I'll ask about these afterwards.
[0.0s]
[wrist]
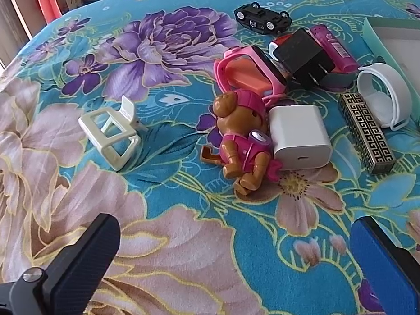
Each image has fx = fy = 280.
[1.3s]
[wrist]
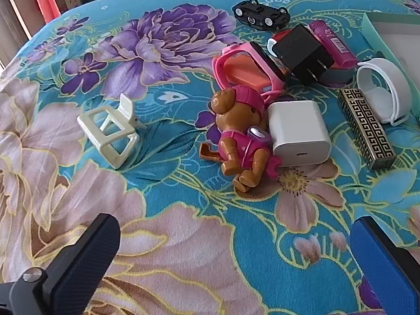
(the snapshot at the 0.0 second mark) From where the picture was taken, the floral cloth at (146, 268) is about 15.8 centimetres away.
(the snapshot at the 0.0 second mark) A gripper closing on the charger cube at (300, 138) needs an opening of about 4.0 centimetres.
